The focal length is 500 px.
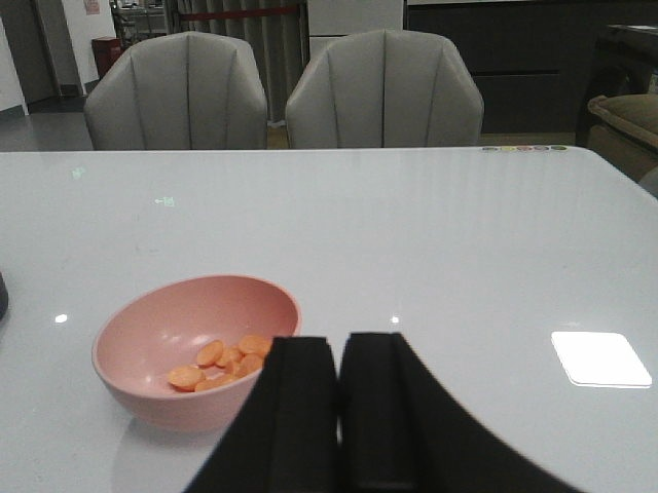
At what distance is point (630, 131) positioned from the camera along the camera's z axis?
4.401 ft

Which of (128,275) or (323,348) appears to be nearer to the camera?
(323,348)

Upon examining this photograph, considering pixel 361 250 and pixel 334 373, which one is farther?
pixel 361 250

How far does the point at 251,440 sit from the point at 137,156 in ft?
2.952

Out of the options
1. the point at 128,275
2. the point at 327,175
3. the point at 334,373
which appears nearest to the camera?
the point at 334,373

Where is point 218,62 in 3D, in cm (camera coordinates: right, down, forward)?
(-27.8, -44.6, 131.5)

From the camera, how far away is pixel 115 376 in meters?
0.330

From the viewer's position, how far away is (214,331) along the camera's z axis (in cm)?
39.8

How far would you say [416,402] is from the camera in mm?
87

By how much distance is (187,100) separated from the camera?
137.0 centimetres

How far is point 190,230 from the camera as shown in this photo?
0.612 metres

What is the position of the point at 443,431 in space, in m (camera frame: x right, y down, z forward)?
(0.018, 0.030, 0.079)

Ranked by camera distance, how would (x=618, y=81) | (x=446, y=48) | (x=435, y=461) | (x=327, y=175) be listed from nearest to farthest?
(x=435, y=461) → (x=327, y=175) → (x=446, y=48) → (x=618, y=81)

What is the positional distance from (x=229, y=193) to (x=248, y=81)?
0.637m

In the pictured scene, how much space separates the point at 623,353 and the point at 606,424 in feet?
0.271

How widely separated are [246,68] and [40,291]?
927 millimetres

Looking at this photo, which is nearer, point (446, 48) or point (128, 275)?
point (128, 275)

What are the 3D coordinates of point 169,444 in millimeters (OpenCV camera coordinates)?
(-99, 132, 321)

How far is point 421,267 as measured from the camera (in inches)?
20.19

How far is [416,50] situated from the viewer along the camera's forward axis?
4.047 ft

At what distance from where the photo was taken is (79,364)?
1.295ft

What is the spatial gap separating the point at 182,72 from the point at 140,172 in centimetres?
63.2

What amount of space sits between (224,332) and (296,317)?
8.4 cm
